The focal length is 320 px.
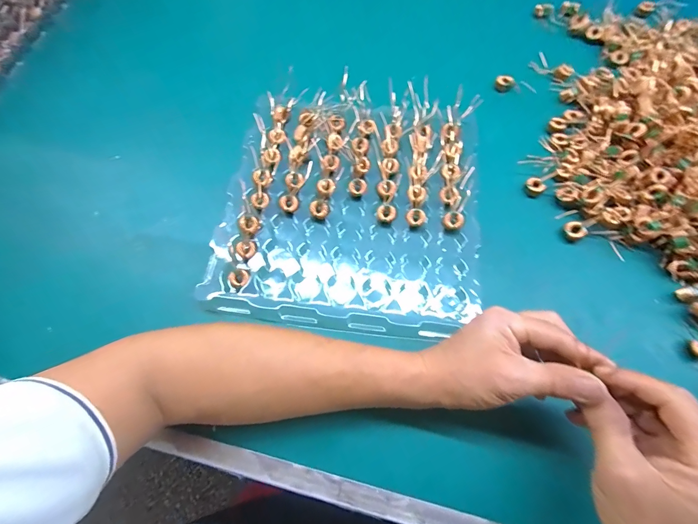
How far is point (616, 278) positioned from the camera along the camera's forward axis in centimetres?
34.5

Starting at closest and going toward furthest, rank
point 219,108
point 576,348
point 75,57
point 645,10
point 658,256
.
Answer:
point 576,348, point 658,256, point 645,10, point 75,57, point 219,108

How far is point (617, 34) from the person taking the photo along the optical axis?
17.67 inches

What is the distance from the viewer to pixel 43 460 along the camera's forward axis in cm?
17.3

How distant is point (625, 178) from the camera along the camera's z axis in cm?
34.5

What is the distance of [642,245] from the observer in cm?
34.8

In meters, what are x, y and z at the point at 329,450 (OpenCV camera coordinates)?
(-0.017, 0.169, 0.290)

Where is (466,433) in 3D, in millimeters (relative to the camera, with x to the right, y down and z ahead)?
(105, 154, 289)

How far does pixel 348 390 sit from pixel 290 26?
1141mm

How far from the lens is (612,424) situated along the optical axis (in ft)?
0.72

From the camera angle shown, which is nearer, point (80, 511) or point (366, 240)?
point (80, 511)

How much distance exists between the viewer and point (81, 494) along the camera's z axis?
0.613 ft

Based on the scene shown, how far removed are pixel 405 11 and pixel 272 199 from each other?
3.210 ft

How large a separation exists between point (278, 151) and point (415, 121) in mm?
174

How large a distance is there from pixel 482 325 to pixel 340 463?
175mm

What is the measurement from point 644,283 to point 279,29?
1.10 meters

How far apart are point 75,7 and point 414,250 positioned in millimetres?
721

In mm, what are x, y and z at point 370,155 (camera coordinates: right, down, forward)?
(27, -133, 403)

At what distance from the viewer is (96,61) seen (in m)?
0.58

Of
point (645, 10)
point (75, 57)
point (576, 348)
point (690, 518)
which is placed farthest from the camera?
point (75, 57)

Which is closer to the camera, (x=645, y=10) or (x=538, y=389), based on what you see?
(x=538, y=389)

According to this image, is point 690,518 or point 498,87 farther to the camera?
point 498,87

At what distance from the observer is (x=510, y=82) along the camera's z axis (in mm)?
439
